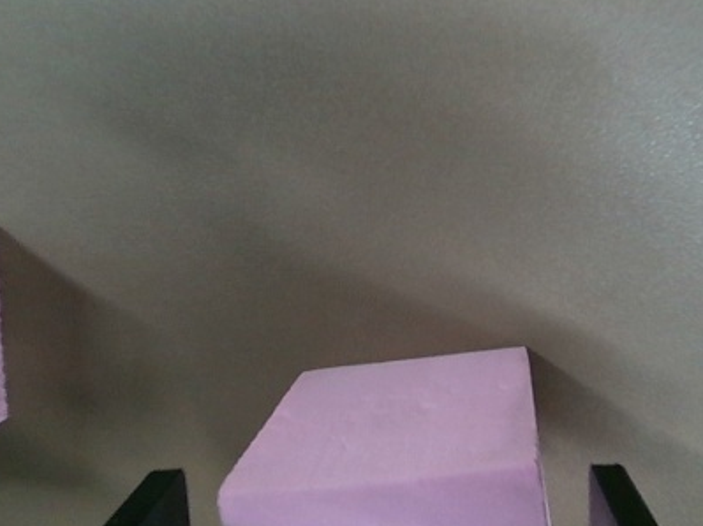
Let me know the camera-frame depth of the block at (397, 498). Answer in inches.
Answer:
Roughly 4.8 in.
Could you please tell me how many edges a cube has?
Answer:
A cube has twelve edges.
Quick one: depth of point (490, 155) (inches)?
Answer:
Approximately 6.5 in.
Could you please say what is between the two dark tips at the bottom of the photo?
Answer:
A pale pinkish-purple block.
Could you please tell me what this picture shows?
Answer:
It shows a pale pinkish-purple block on a plain greyish surface, between the dark tips of a gripper.
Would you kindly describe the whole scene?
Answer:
A pale pinkish-purple block with a slanted side sits on a smooth, greyish surface, with two dark gripper tips at the bottom edge of the view. Part of another pinkish object is just visible at the left edge. Soft shadows fall across the surface, and the upper part of the scene is empty.
